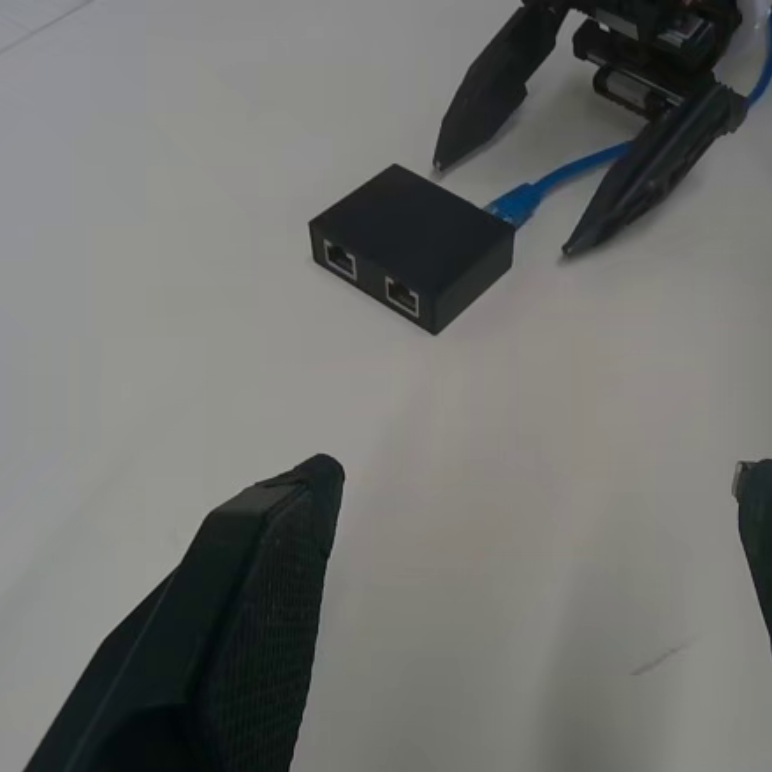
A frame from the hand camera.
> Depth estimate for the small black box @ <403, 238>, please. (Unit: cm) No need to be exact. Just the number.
23
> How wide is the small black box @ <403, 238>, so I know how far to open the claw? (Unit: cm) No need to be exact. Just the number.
6
